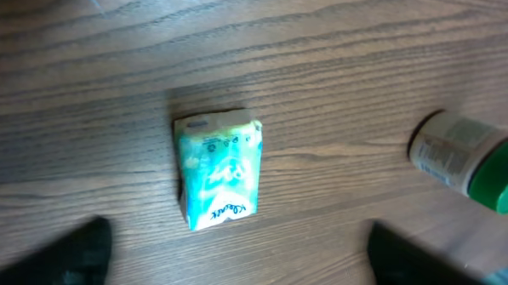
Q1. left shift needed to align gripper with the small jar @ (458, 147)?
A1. No

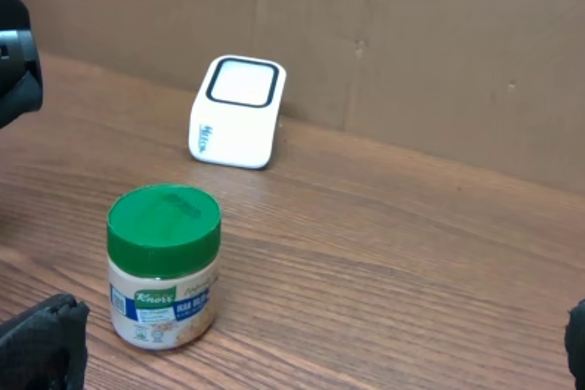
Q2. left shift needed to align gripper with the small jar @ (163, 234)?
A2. Yes

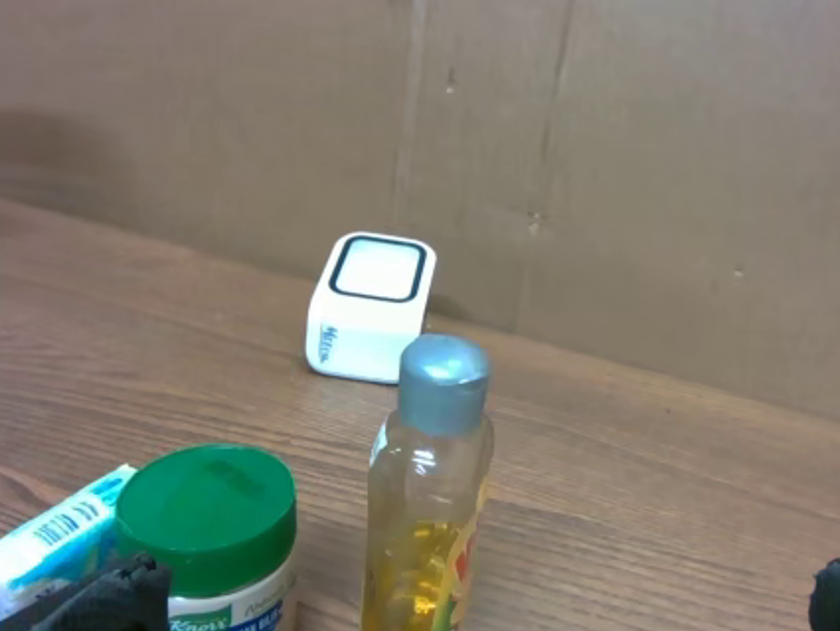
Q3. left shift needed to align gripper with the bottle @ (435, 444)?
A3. Yes

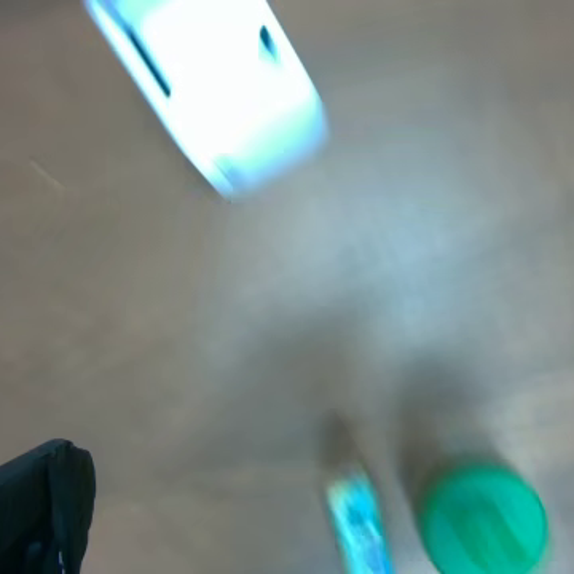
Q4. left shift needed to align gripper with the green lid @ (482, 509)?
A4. No

